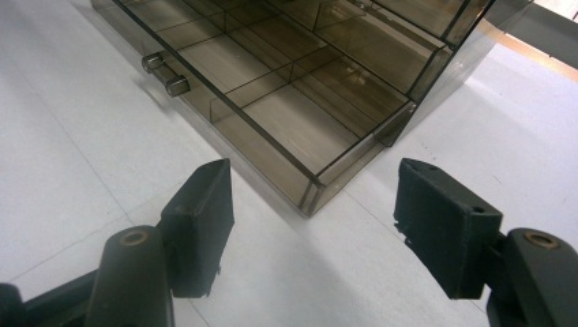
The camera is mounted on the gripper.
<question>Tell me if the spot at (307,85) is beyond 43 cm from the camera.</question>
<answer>No</answer>
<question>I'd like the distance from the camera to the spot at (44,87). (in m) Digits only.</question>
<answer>0.169</answer>
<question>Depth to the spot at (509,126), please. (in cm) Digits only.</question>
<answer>23.0</answer>
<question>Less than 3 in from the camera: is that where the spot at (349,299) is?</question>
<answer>No</answer>
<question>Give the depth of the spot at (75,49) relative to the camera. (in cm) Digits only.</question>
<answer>19.4</answer>
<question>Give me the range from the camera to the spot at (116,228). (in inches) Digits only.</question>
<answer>5.1</answer>
